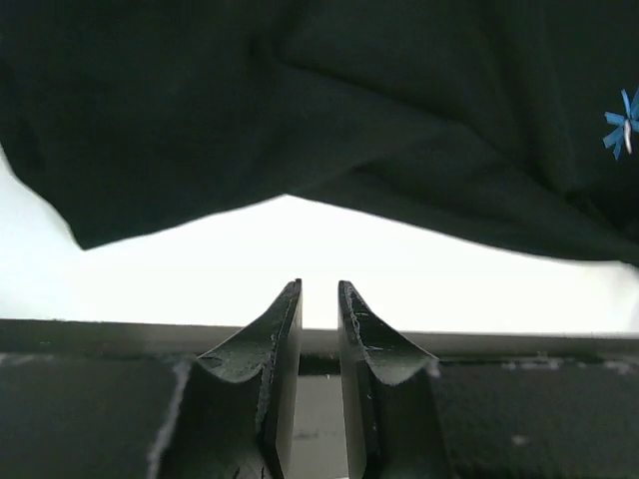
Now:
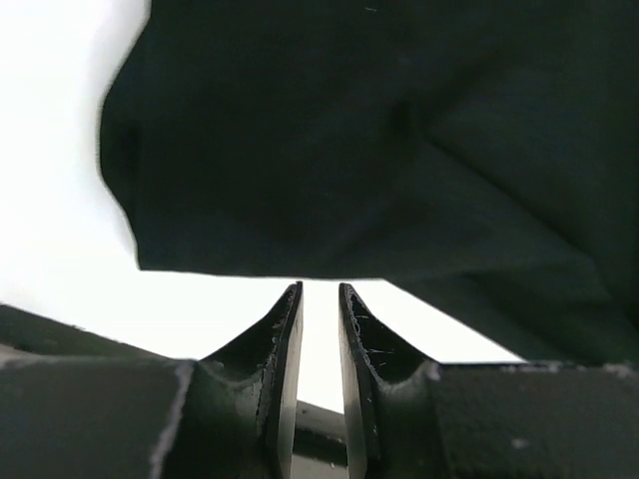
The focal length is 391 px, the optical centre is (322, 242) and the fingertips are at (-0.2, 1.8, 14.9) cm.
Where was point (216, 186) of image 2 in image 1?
[113, 155]
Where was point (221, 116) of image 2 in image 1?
[93, 95]
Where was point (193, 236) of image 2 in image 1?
[113, 205]
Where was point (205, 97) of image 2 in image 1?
[72, 83]
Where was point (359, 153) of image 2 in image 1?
[228, 91]
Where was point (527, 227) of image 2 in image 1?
[393, 111]
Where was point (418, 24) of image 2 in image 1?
out of view
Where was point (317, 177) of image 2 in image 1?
[197, 123]
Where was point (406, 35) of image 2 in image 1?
out of view
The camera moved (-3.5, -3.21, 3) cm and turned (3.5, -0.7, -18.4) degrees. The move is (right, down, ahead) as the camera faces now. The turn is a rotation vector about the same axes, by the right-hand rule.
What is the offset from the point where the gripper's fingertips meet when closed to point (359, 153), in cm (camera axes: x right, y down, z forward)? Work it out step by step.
In image 1: (228, 91)
Lens distortion: small
Corrected for the turn = (228, 91) rotated by (-3.5, 0.7, 18.4) degrees = (282, 97)
Disparity in x = 282 - 359 = -77 px
Pixels from centre = 282 - 322 = -40 px
Depth = (focal length * move right - pixels from centre * move ahead) / disparity = (391 * (-3.5) - (-40) * 3) / (-77) = (-1368.5 - (-120)) / (-77) = -1248.5 / (-77) = 16.2 cm
Right of the camera = (x - centre x) * depth / focal length = (359 - 322) * 16.2 / 391 = 1.5 cm
Down from the camera = (y - centre y) * depth / focal length = (153 - 242) * 16.2 / 391 = -3.7 cm
Offset = (right, down, depth) - fingertips = (1.5, -3.7, 16.2) - (-0.2, 1.8, 14.9) = (1.7, -5.5, 1.3) cm
Between the fingers? no
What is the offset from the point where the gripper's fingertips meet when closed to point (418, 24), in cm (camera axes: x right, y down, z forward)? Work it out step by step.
In image 1: out of view, so can't triangulate
Depth: about 14.9 cm
Right of the camera = (x - centre x) * depth / focal length = (418 - 322) * 14.9 / 391 = 3.7 cm
Down from the camera = (y - centre y) * depth / focal length = (24 - 242) * 14.9 / 391 = -8.3 cm
Offset = (right, down, depth) - fingertips = (3.7, -8.3, 14.9) - (-0.2, 1.8, 14.9) = (3.9, -10.1, 0.0) cm
Between the fingers? no
